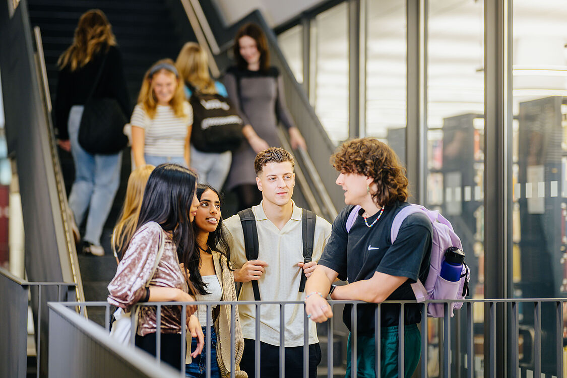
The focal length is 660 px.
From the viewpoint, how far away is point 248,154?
6.54 m

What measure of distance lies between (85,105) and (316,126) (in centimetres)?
229

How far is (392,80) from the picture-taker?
735 cm

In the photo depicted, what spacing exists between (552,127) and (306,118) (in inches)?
107

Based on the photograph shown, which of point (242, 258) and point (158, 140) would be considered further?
point (158, 140)

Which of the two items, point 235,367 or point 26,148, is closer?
point 235,367

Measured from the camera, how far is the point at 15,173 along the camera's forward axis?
857 centimetres

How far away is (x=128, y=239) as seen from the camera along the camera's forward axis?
3484mm

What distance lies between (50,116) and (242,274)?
4300 mm

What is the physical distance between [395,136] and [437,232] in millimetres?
4389

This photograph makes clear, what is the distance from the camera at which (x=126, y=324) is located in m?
2.88

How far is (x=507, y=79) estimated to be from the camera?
539 centimetres

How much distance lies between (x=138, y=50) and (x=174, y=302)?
25.0ft

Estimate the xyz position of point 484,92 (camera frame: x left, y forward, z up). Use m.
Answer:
(-1.70, 5.57, 0.81)

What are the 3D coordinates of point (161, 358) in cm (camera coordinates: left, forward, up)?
(55, 295, -76)

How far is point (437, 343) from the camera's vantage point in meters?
6.18

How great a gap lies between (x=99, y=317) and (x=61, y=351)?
2.71 m

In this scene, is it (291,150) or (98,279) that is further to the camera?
(291,150)

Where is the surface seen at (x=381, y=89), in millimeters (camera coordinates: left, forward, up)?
(-1138, 7652, 1153)

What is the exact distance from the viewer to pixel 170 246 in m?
2.96

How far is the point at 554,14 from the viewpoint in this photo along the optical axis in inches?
196

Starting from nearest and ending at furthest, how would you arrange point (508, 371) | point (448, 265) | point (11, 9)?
point (448, 265) → point (508, 371) → point (11, 9)

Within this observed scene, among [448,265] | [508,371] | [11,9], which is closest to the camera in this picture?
[448,265]
